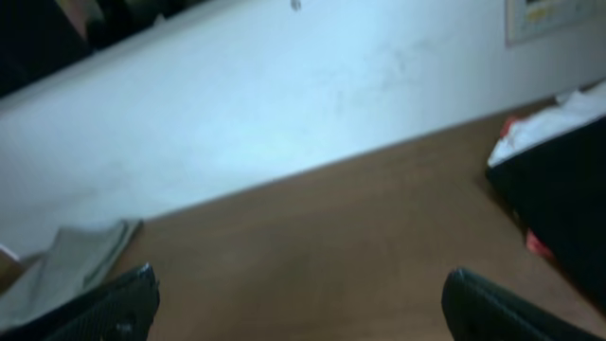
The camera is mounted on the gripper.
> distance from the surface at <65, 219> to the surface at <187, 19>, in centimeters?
66.4 centimeters.
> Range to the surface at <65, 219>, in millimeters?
839 millimeters.
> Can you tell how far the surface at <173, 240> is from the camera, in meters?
0.698 meters.
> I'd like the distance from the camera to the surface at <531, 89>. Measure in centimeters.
60.5 centimeters.
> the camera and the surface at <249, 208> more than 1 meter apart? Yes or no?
No.
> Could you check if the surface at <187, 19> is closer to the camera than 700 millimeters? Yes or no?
Yes.
